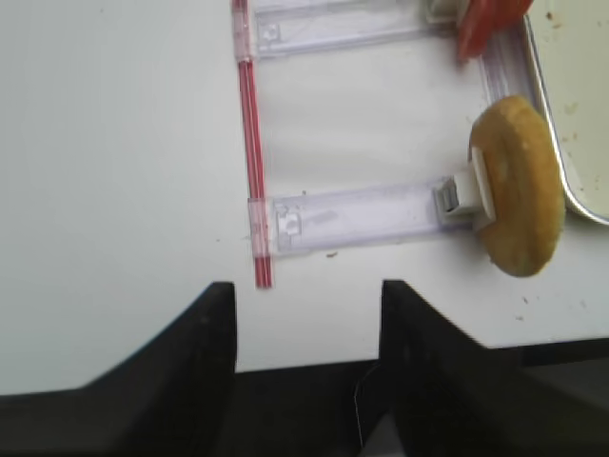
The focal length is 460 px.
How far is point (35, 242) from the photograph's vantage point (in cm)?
31.1

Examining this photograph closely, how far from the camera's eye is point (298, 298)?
293mm

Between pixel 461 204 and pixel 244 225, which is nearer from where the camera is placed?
pixel 461 204

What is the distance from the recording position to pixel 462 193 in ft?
0.839

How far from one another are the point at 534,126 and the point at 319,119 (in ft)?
0.468

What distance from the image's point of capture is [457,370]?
75mm

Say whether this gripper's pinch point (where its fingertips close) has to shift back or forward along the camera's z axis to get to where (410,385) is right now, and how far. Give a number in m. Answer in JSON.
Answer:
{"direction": "back", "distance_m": 0.028}

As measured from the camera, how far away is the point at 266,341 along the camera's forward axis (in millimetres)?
289

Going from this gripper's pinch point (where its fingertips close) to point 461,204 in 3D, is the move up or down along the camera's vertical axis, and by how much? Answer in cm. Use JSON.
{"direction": "up", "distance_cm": 2.9}

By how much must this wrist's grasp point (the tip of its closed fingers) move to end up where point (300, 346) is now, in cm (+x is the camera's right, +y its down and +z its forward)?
(-0.4, 5.8, 16.6)

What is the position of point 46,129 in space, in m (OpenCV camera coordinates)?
(-0.180, -0.053, 0.327)

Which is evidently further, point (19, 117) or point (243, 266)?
point (19, 117)

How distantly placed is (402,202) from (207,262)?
131 mm

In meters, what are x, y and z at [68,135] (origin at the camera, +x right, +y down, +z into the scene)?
(-0.164, -0.049, 0.325)

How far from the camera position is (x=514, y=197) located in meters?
0.223

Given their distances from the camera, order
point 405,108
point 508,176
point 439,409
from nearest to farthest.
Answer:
1. point 439,409
2. point 508,176
3. point 405,108

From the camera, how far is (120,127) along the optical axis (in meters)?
0.324

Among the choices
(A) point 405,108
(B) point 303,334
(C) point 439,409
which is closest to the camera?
(C) point 439,409

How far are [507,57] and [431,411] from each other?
0.965 feet

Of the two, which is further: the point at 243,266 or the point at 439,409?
the point at 243,266

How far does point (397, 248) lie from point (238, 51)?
17.5 cm

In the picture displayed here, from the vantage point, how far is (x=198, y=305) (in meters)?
0.101

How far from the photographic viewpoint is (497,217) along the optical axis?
24.6 cm

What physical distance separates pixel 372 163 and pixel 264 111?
0.269 ft

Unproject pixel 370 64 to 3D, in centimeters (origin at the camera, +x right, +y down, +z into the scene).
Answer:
(4.5, -9.8, 32.2)

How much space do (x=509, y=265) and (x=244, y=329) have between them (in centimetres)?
15.9

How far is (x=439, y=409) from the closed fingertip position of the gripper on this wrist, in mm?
50
